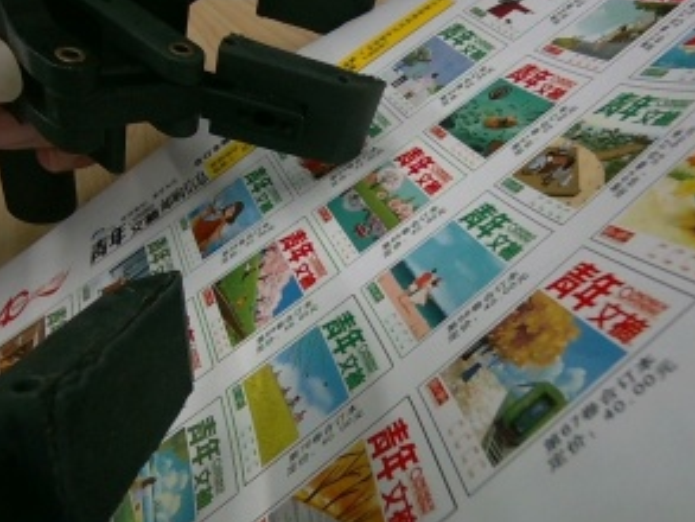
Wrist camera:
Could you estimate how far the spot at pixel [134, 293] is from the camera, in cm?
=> 7.9 cm
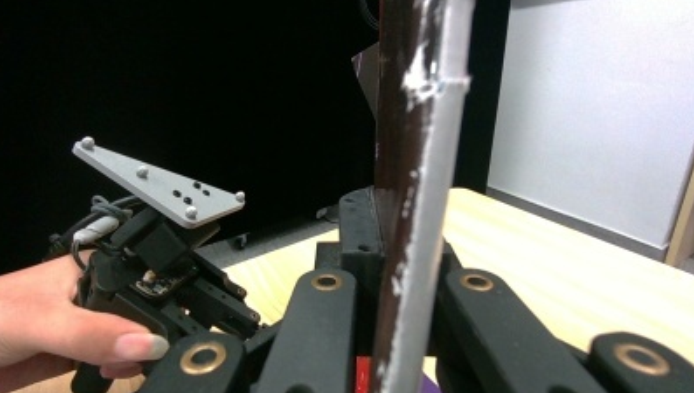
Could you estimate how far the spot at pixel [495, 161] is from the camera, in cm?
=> 179.0 cm
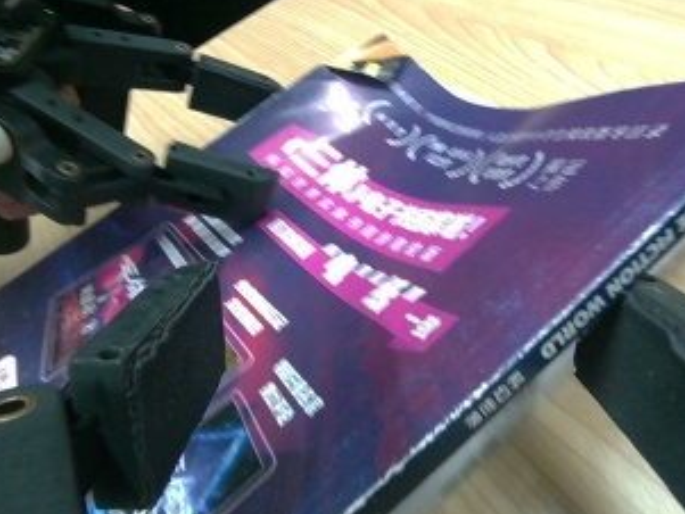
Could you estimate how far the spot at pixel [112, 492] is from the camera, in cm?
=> 6.8 cm
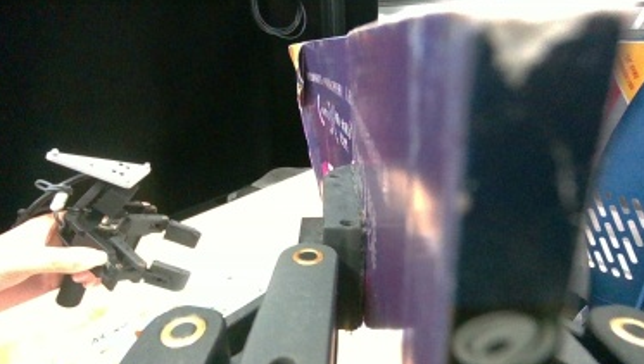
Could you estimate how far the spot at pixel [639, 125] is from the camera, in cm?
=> 30.2 cm
